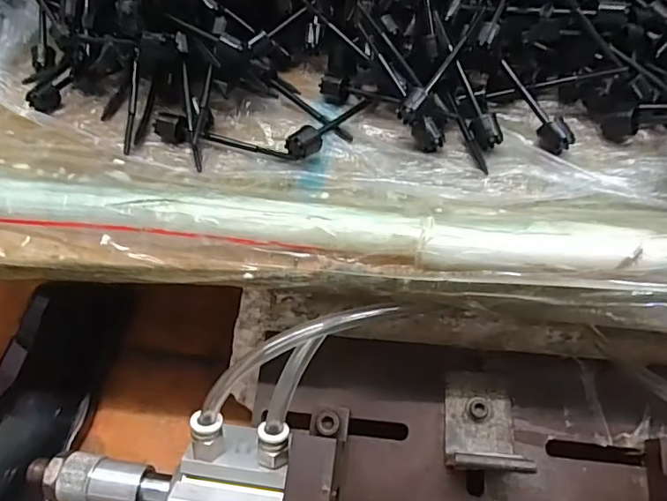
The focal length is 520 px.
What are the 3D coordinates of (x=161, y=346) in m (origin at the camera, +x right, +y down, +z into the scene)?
(-0.126, 0.070, 0.379)

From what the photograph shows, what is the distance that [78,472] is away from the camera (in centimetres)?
25.4

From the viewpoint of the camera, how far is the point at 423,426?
285 millimetres

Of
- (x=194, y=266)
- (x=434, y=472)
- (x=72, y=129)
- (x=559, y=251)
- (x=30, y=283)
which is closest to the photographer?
(x=559, y=251)

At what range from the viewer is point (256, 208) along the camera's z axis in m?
0.245

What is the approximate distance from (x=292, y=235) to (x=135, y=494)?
0.483 ft

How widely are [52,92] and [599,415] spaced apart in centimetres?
37.8

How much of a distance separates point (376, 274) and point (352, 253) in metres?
0.014

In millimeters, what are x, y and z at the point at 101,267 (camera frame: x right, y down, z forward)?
(-114, 8, 254)

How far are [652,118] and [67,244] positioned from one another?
0.315 metres

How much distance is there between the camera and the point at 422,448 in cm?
28.1

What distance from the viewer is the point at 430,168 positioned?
0.280m

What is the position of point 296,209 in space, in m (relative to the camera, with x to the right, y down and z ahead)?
(-0.017, -0.019, 0.241)

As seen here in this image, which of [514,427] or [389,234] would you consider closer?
[389,234]

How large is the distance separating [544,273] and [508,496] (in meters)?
0.126

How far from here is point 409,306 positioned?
247 mm

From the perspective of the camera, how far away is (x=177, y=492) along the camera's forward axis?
22.7 centimetres

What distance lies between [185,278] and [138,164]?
8.5cm

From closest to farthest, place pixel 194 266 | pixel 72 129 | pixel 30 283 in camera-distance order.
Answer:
pixel 194 266
pixel 72 129
pixel 30 283

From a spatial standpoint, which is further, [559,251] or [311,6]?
[311,6]

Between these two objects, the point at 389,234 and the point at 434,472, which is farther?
the point at 434,472

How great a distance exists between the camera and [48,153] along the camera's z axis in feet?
0.988

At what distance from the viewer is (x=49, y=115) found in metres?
0.327
